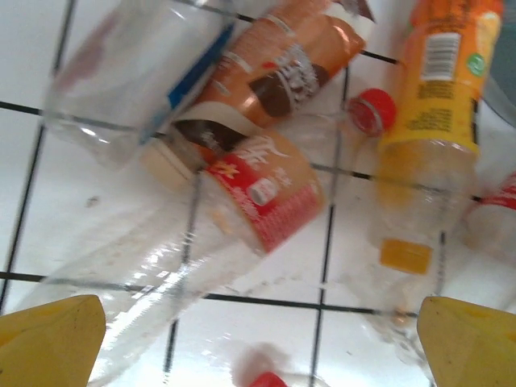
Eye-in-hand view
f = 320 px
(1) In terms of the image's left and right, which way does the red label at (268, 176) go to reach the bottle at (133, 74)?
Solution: left
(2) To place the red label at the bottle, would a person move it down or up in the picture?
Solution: up
